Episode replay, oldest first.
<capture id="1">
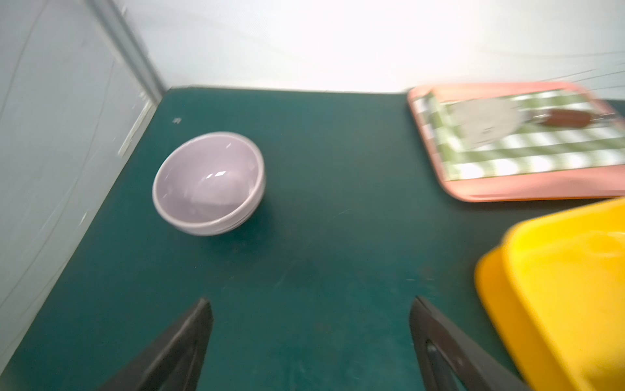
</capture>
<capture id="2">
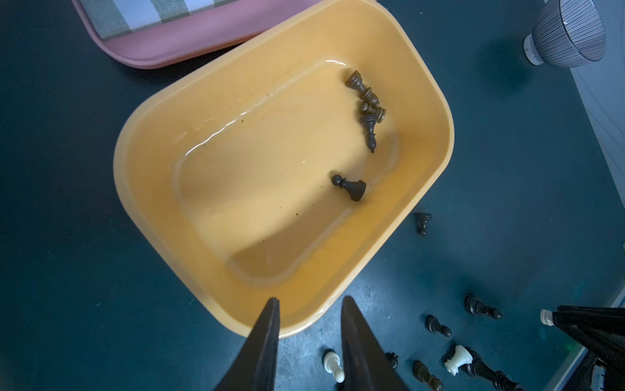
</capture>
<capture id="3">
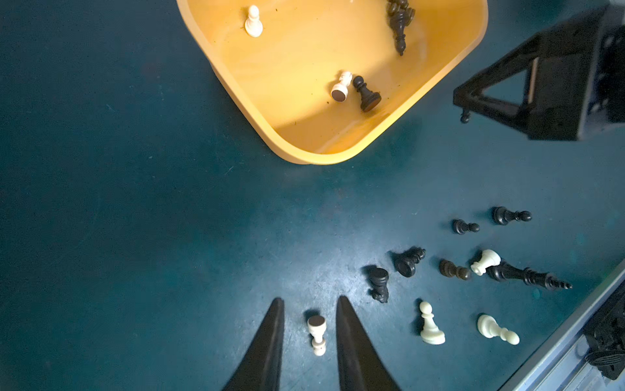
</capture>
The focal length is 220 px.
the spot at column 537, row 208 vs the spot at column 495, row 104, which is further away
spot at column 537, row 208
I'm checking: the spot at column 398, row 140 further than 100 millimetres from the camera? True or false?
true
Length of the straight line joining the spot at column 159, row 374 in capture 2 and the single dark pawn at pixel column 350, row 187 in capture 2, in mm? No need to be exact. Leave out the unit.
211
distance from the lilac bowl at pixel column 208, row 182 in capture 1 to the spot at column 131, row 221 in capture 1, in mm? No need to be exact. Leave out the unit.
106
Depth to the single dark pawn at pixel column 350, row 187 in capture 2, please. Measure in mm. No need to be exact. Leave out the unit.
221
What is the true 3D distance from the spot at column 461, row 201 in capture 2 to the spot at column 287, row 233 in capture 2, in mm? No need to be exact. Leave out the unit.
228
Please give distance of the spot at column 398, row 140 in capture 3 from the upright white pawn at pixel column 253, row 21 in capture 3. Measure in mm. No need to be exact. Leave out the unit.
176
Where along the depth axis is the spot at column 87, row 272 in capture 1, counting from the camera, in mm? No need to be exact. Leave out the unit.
247
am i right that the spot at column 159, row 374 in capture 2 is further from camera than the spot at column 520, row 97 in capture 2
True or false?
false
